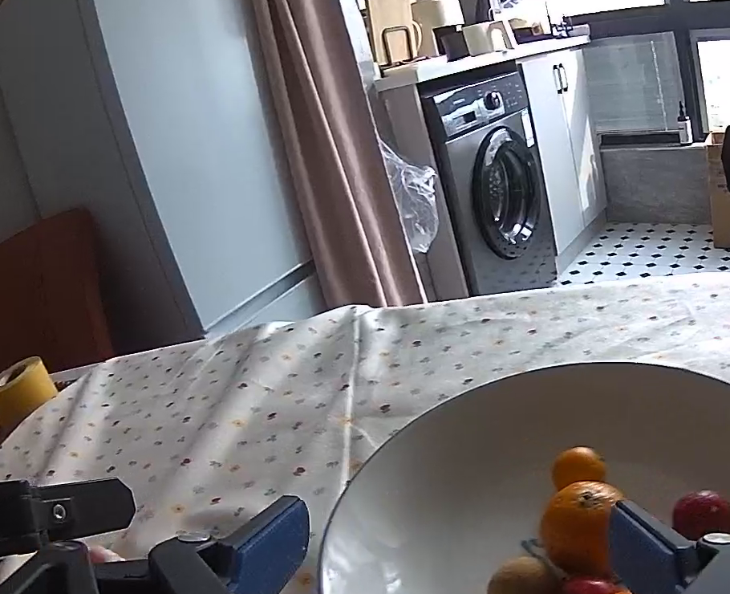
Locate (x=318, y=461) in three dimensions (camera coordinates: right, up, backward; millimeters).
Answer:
(-30, -98, -352)

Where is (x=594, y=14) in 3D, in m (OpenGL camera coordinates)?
(0.997, 1.337, -2.399)

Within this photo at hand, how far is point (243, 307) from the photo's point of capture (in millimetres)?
1179

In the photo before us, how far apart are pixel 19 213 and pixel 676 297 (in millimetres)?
1430

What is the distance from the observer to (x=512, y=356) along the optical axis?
401 millimetres

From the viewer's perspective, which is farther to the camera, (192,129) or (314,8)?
(314,8)

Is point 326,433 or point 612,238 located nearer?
point 326,433

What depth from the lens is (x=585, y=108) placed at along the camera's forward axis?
95.81 inches

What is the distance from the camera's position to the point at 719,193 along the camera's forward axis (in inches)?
80.09

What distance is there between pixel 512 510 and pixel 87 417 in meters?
0.407

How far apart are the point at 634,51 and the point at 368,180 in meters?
1.794

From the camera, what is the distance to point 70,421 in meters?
0.490

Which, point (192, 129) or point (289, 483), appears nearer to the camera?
point (289, 483)

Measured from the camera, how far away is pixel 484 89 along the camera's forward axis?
1.792 m

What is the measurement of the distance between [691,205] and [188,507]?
2.592 m

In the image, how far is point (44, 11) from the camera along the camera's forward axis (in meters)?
0.984

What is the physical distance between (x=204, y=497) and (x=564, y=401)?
22.4cm

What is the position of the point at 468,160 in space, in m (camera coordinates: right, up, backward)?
(0.296, 0.410, -1.732)

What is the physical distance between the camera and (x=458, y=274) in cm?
175.2

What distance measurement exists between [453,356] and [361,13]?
144.0 centimetres

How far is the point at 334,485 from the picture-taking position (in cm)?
32.6

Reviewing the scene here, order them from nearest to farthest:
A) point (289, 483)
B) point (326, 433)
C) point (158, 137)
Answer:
point (289, 483) < point (326, 433) < point (158, 137)

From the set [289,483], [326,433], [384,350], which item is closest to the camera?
[289,483]
